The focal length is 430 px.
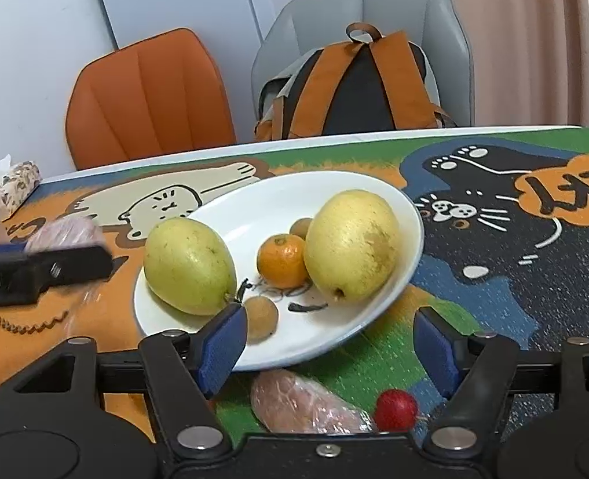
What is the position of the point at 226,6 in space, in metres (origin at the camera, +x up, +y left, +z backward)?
(0.622, 0.193, -1.037)

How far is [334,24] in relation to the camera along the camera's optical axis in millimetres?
832

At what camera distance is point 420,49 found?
2.335 ft

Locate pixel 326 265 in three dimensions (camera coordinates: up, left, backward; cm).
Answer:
(-1.5, -1.9, -25.2)

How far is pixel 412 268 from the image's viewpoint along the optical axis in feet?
0.791

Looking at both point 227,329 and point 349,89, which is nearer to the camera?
point 227,329

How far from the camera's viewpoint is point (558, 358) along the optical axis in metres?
0.082

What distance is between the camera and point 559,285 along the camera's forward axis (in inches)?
9.62

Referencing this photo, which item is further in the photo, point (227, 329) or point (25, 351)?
point (25, 351)

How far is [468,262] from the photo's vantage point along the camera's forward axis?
28.8 cm

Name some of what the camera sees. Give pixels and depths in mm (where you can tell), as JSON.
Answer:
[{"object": "small red fruit", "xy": [397, 407], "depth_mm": 192}, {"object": "brown chain ring", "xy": [31, 329]}, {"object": "plate", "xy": [408, 238], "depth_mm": 268}]

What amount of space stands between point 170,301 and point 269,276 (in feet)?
0.232

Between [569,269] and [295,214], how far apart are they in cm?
22.1

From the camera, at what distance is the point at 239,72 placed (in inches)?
44.82

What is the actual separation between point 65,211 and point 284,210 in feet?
1.289

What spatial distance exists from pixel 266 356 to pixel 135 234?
26.6 cm

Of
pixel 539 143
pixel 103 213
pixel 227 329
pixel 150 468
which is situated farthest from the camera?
pixel 103 213

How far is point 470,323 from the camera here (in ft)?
0.806
